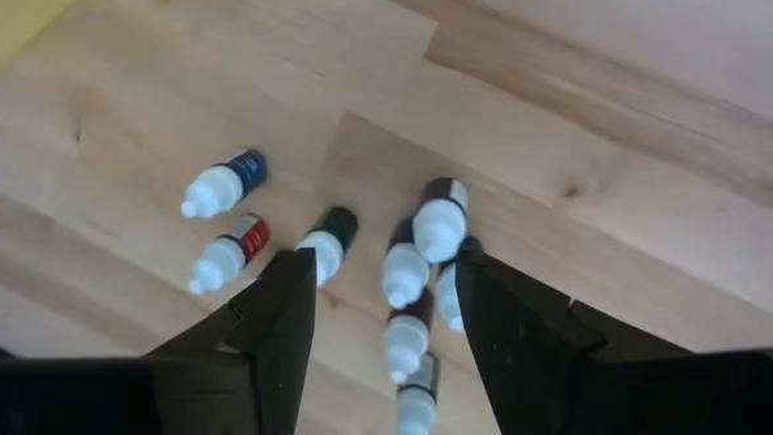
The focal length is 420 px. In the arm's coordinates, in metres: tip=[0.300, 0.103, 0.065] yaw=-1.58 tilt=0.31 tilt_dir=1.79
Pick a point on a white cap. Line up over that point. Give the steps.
White cap: at (406, 331)
Spot straight below the gripper: (426, 191)
Gap right in the picture ≈ -0.001 m
Gap up in the picture ≈ -0.055 m
Picture right, in the arm's axes = (cos(yaw), sin(yaw)) = (cos(-1.58), sin(-1.58)) = (-0.009, -1.000)
Picture up, in the arm's axes = (-sin(yaw), cos(yaw)) = (1.000, -0.009)
Move = gap right * picture right + gap up * picture up = -0.001 * (-0.009, -1.000) + (-0.055) * (1.000, -0.009) = (-0.055, 0.001) m
Target = tip + move = (0.300, 0.103) + (-0.055, 0.001) = (0.245, 0.104) m
Length of the move = sqrt((-0.055)^2 + 0.001^2) = 0.055 m
Lined up before moving (within 0.02 m)? 0.055 >= 0.02, so no
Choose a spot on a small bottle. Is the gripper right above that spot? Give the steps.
Small bottle: at (228, 181)
Spot straight below the gripper: (426, 191)
Gap right in the picture ≈ -0.074 m
Gap up in the picture ≈ -0.001 m
Picture right, in the arm's axes = (cos(yaw), sin(yaw)) = (cos(-1.58), sin(-1.58)) = (-0.009, -1.000)
Picture up, in the arm's axes = (-sin(yaw), cos(yaw)) = (1.000, -0.009)
Move = gap right * picture right + gap up * picture up = -0.074 * (-0.009, -1.000) + (-0.001) * (1.000, -0.009) = (0.000, 0.074) m
Target = tip + move = (0.300, 0.103) + (0.000, 0.074) = (0.300, 0.177) m
Length of the move = sqrt(0.000^2 + 0.074^2) = 0.074 m
Lined up (within 0.02 m)? 0.074 >= 0.02, so no
